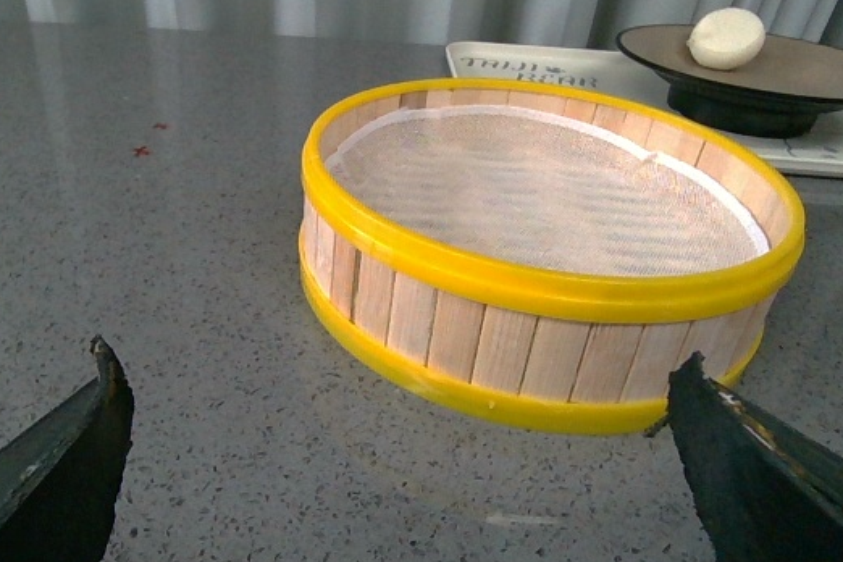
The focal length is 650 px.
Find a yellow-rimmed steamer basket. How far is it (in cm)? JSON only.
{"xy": [515, 343], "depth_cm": 22.0}
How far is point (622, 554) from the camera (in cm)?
19.5
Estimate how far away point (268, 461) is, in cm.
22.0
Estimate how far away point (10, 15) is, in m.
0.742
